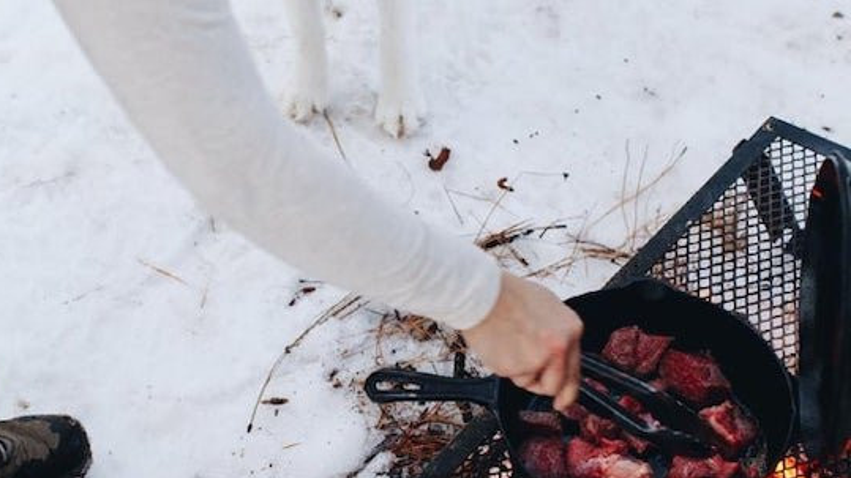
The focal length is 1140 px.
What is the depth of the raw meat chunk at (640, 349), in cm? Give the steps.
Endpoints: (608, 339), (661, 360)
Actual size ≈ 10.8 cm
Size in pixels = √((661 - 608)² + (360 - 339)²) = 57 px
Distance from the camera = focal length · actual size / size in pixels = 1140 · 10.8 / 57 = 216.0 cm
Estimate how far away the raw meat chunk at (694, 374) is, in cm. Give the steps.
Endpoints: (661, 382), (727, 382)
Actual size ≈ 12.4 cm
Size in pixels = 727 - 661 = 66 px
Distance from the camera = focal length · actual size / size in pixels = 1140 · 12.4 / 66 = 214.2 cm
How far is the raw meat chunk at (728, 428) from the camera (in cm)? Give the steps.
Endpoints: (715, 404), (745, 454)
Actual size ≈ 10.5 cm
Size in pixels = √((745 - 715)² + (454 - 404)²) = 58 px
Distance from the camera = focal length · actual size / size in pixels = 1140 · 10.5 / 58 = 206.4 cm
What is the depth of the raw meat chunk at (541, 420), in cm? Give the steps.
Endpoints: (521, 421), (562, 423)
Actual size ≈ 7.5 cm
Size in pixels = √((562 - 521)² + (423 - 421)²) = 41 px
Distance from the camera = focal length · actual size / size in pixels = 1140 · 7.5 / 41 = 208.5 cm
